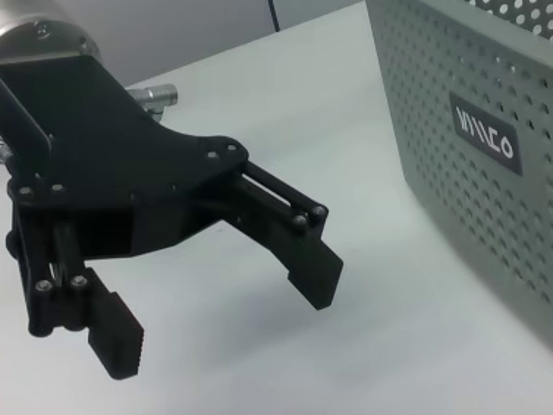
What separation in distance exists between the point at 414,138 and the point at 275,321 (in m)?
0.121

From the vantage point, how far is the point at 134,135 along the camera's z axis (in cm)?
35.0

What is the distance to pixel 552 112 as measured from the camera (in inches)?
12.11

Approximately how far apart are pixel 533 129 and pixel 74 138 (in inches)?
6.81

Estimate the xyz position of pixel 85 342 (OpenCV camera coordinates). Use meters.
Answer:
(-0.106, 0.075, 0.496)

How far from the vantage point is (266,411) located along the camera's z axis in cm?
41.7

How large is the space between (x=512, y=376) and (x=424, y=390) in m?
0.039

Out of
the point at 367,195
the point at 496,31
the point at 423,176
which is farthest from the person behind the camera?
the point at 367,195

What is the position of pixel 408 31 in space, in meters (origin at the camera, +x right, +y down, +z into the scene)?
(0.062, -0.082, 0.414)

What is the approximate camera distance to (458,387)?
1.310 feet

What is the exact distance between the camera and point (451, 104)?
1.276 feet

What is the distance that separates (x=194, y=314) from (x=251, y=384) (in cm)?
7.3

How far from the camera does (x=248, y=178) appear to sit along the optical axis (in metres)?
0.358

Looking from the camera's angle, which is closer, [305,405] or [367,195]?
[305,405]

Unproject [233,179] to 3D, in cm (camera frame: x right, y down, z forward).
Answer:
(-1.7, -1.1, 35.1)

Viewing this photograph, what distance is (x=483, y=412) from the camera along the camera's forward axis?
1.260 feet

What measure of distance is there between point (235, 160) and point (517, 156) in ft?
0.359

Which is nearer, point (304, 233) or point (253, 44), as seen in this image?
point (304, 233)

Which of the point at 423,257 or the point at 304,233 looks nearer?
the point at 304,233

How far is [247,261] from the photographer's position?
52.1cm

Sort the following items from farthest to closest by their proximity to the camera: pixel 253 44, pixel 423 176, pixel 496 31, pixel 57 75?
pixel 253 44 → pixel 423 176 → pixel 57 75 → pixel 496 31

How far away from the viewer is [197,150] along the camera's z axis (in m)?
0.349

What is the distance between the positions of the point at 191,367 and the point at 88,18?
1.729 ft
